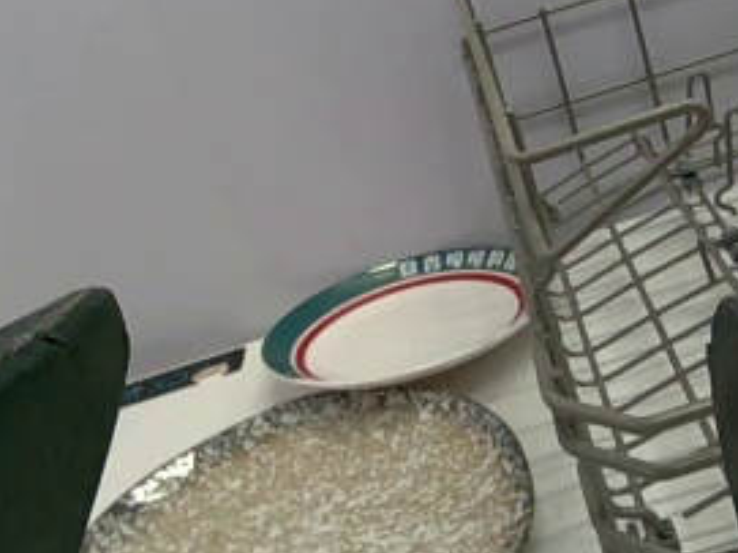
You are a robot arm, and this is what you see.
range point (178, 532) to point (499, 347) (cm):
22.1
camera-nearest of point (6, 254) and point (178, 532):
point (178, 532)
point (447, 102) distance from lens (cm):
74.8
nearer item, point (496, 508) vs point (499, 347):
point (496, 508)
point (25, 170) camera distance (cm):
76.1
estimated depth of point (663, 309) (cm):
61.0
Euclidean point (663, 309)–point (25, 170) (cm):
44.5
